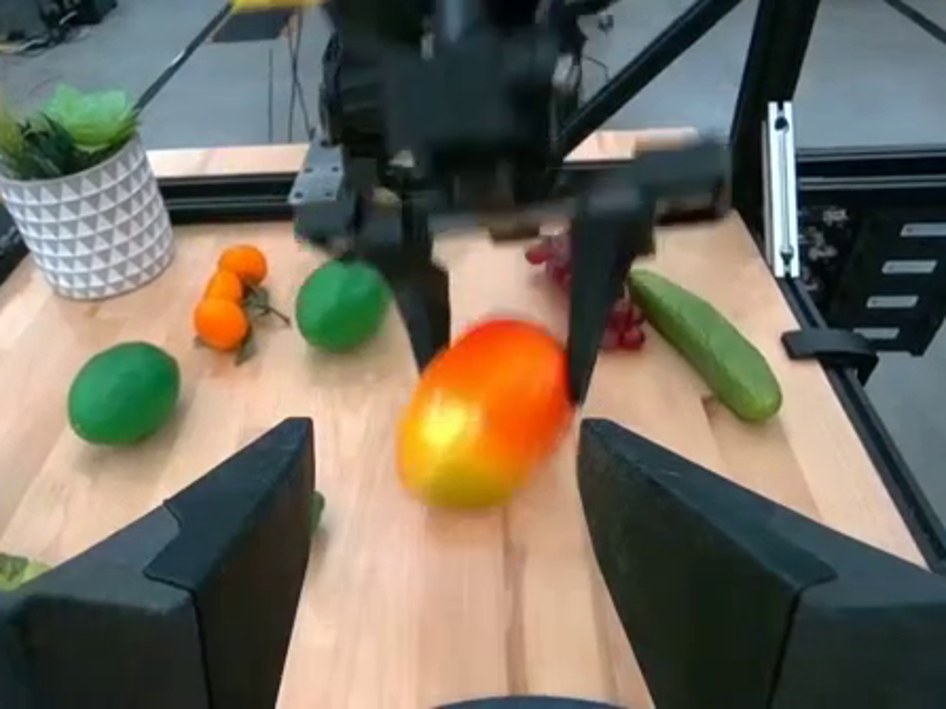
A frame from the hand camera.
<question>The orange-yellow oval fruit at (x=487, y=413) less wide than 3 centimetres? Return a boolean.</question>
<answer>false</answer>
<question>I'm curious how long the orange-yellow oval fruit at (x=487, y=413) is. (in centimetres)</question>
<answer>approximately 8.2 centimetres</answer>
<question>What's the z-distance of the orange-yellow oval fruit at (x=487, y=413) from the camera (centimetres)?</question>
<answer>approximately 24.7 centimetres</answer>
